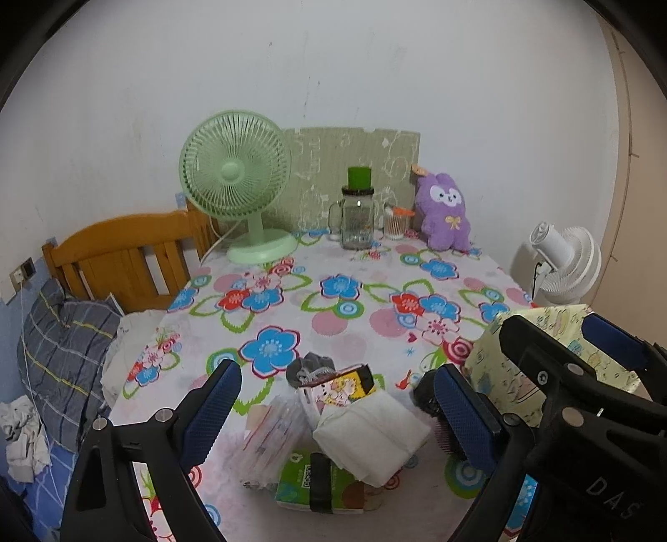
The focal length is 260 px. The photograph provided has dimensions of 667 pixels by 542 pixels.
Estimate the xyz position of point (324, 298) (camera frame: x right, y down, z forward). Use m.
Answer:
(-0.019, 0.012, 0.432)

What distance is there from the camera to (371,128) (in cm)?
56.1

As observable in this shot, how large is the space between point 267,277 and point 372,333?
24.5 cm

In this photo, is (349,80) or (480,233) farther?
(480,233)

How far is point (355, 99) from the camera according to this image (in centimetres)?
51.2

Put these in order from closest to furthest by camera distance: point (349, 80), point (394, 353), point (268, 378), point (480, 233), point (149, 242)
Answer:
1. point (268, 378)
2. point (394, 353)
3. point (349, 80)
4. point (149, 242)
5. point (480, 233)

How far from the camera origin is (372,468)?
0.492 feet

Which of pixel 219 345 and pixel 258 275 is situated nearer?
pixel 219 345

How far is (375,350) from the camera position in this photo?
333 millimetres

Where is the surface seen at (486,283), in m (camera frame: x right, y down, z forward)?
(0.312, -0.018, 0.468)

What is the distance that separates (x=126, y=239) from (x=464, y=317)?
3.093ft

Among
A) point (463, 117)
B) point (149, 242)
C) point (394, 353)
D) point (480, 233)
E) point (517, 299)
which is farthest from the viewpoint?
point (480, 233)

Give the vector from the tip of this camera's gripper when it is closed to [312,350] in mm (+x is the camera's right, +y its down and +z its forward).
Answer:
(-31, 43, 204)

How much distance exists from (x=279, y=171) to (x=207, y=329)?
11.90 inches

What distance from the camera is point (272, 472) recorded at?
0.576 ft

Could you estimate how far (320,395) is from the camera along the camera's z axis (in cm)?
22.4

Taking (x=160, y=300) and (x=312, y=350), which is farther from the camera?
(x=160, y=300)

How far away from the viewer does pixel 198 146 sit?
35.8 cm

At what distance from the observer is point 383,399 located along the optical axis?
8.62 inches

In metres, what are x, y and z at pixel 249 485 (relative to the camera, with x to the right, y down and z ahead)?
(-0.076, 0.169, 0.168)

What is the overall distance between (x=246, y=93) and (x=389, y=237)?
0.544 m

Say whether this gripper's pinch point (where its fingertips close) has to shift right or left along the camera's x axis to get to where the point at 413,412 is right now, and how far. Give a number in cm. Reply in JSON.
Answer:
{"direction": "right", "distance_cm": 8.5}

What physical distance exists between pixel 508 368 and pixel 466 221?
0.499 metres

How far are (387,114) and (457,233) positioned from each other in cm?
35.6

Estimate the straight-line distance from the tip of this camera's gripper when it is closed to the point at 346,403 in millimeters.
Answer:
118

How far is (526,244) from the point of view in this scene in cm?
76.2

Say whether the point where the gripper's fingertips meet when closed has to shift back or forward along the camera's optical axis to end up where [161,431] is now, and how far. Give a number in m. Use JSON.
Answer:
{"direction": "back", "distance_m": 0.072}
